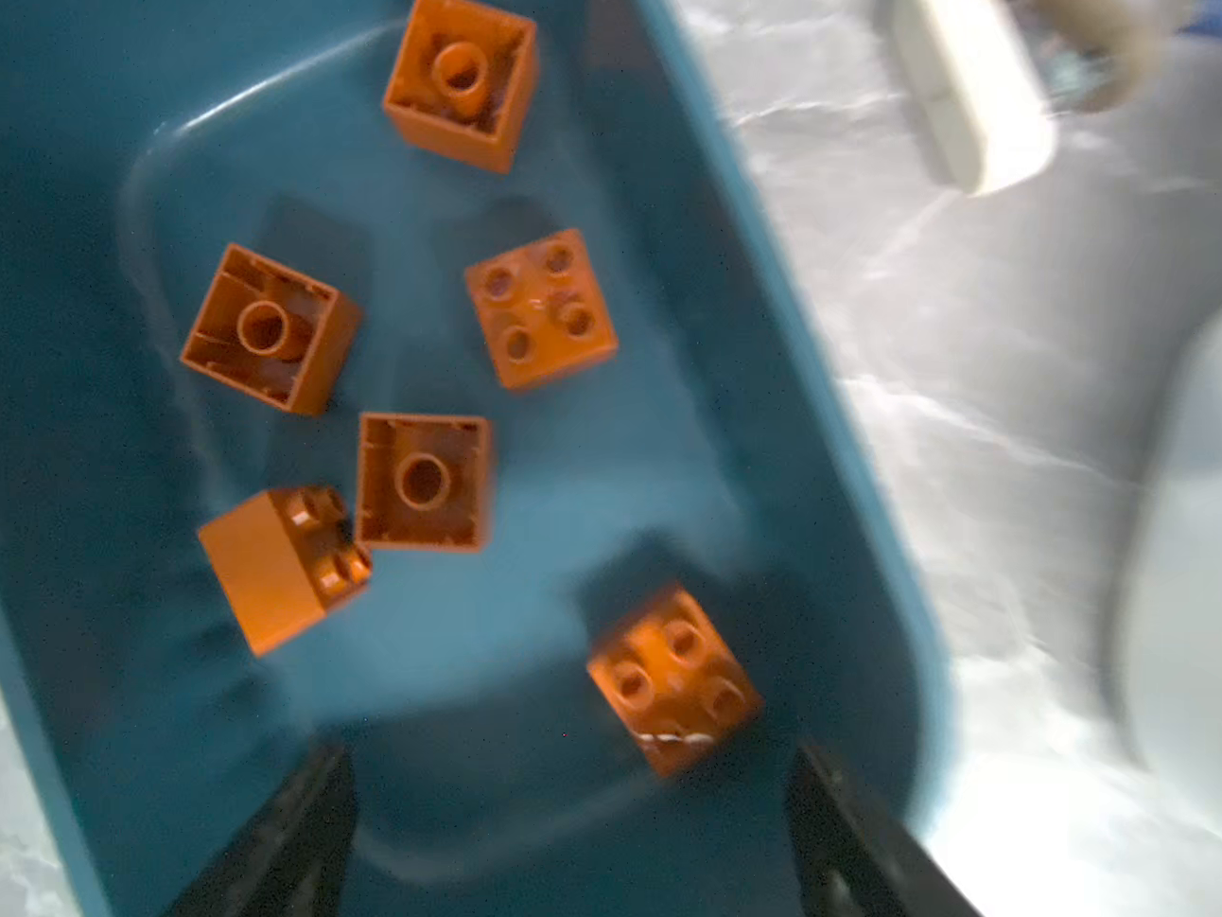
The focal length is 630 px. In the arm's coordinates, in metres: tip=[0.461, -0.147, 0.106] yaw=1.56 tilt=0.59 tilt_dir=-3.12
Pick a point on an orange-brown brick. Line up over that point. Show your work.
Orange-brown brick: pixel (668, 675)
Where the gripper would land: (583, 651)
Gap right in the image ≈ 0.021 m
Gap up in the image ≈ -0.001 m
Image right, in the arm's axes = (cos(yaw), sin(yaw)) = (cos(1.56), sin(1.56)) = (0.011, 1.000)
Image up, in the arm's axes = (-sin(yaw), cos(yaw)) = (-1.000, 0.011)
Move = gap right × image right + gap up × image up = 0.021 × (0.011, 1.000) + (-0.001) × (-1.000, 0.011) = (0.001, 0.021) m
Target = tip + move = (0.461, -0.147) + (0.001, 0.021) = (0.462, -0.126) m
Distance to move = √(0.001² + 0.021²) = 0.021 m
Lined up before moving (within 0.02 m)? 0.021 ≥ 0.02, so no
